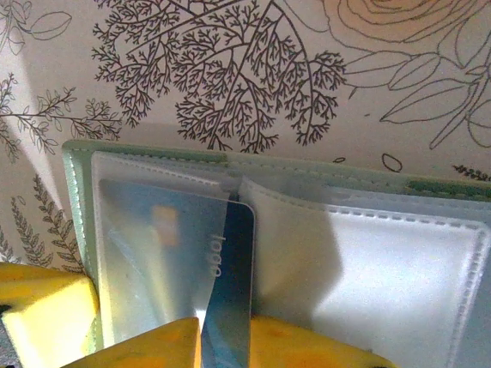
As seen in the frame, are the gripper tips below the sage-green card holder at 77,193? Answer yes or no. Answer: Yes
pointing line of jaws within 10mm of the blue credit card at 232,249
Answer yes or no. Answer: No
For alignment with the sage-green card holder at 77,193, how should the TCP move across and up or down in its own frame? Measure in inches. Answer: Left: 2.1in, up: 0.9in
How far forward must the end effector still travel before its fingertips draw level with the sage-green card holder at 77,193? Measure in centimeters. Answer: 4.6cm
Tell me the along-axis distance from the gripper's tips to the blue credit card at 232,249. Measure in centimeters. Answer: 0.9cm
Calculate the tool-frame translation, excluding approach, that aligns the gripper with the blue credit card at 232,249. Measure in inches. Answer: Right: 0.1in, up: 0.9in
